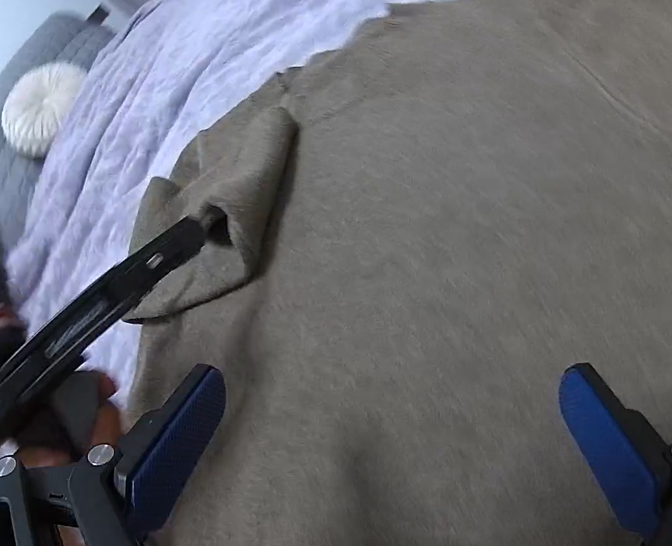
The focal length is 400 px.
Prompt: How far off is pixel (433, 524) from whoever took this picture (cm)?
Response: 12.1

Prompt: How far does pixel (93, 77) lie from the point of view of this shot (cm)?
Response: 106.2

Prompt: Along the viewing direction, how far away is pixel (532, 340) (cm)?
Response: 12.8

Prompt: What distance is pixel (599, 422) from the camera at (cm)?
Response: 7.4

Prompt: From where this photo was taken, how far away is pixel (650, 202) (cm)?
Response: 11.3

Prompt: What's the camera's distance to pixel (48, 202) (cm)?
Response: 78.9

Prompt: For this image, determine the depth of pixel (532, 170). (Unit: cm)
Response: 15.3

